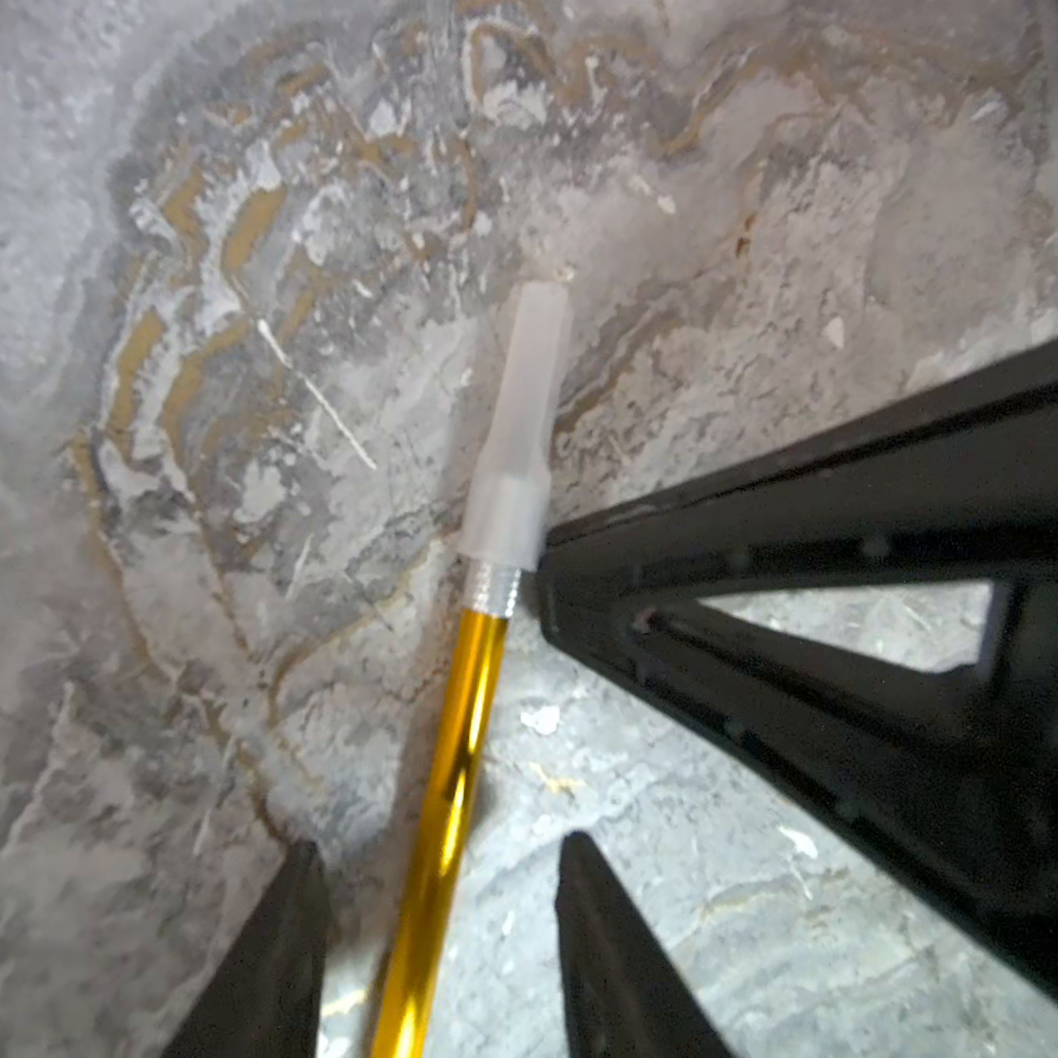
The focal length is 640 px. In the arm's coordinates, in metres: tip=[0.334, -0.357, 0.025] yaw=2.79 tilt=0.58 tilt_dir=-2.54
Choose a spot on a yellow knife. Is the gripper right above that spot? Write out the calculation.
Yellow knife: at (444, 786)
Going straight down, the gripper lands at: (434, 848)
Offset right in the image ≈ 0.002 m
Offset up in the image ≈ 0.009 m
Image right, in the arm's axes = (cos(yaw), sin(yaw)) = (cos(2.79), sin(2.79)) = (-0.939, 0.344)
Image up, in the arm's axes = (-sin(yaw), cos(yaw)) = (-0.344, -0.939)
Move = offset right × image right + offset up × image up = 0.002 × (-0.939, 0.344) + 0.009 × (-0.344, -0.939) = (-0.005, -0.008) m
Goal = tip + move = (0.334, -0.357) + (-0.005, -0.008) = (0.329, -0.365) m
Length of the move = √((-0.005)² + (-0.008)²) = 0.009 m
Lined up (within 0.02 m)? 0.009 < 0.02, so yes
